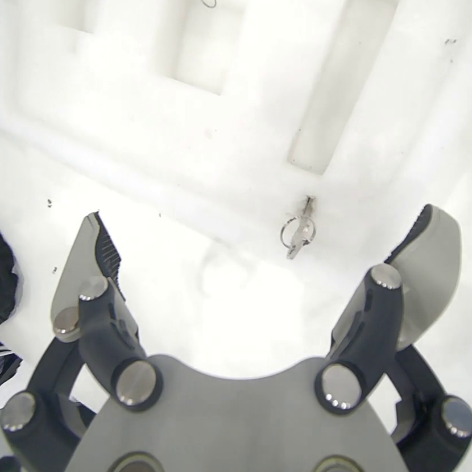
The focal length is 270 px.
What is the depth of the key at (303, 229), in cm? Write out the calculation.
Real size ≈ 1.8 cm
Edge pixels: (289, 218), (313, 238)
Size in the image = √((313 − 289)² + (238 − 218)²) = 31 px
Depth = focal length × real size ÷ size in the image = 270 × 1.8 ÷ 31 = 15.7 cm
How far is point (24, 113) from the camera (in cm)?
19.4
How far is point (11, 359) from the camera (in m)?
0.719
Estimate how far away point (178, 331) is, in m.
0.260
